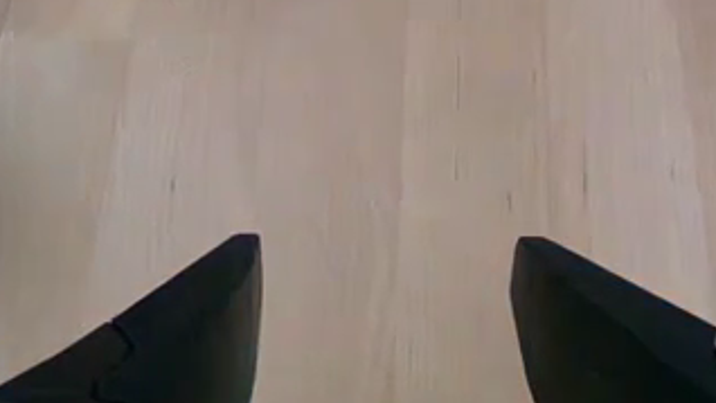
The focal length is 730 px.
> Estimate the distance from the camera to the spot at (507, 284). I need it in inches. A rough figure will do.
4 inches
> how far behind the spot at (681, 383), depth-wise, is the spot at (12, 251)? I need it in inches. A rough figure will do.
6 inches
> In this picture, how far from the camera is the spot at (19, 30)? I need it in inches. A rough figure will do.
9 inches
> How far back from the lens is the spot at (235, 386)? I need it in inches. A rough figure will do.
4 inches
> Determine whether the spot at (145, 219) is positioned at a distance of less than 5 inches from the camera. Yes or no?
no
